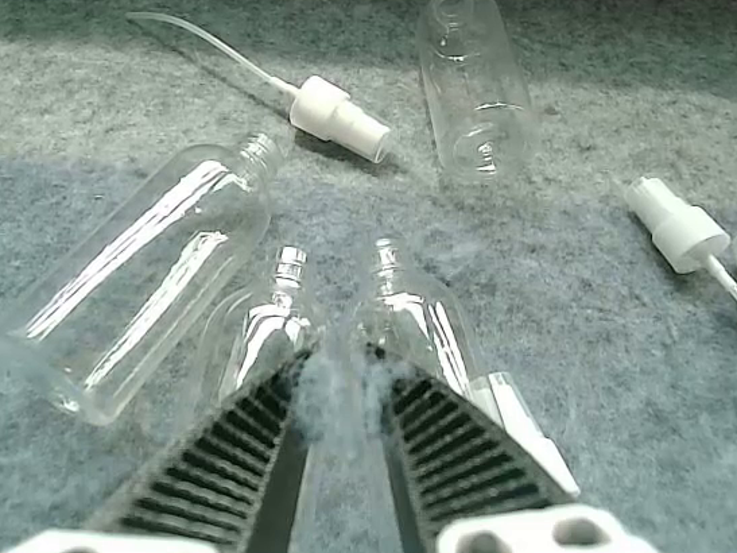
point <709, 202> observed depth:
28.1 centimeters
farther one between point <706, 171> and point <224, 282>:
point <706, 171>
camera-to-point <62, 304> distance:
16.0 centimeters
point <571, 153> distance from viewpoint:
28.6 centimeters
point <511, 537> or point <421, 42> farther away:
point <421, 42>
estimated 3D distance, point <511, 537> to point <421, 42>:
28.3 centimeters
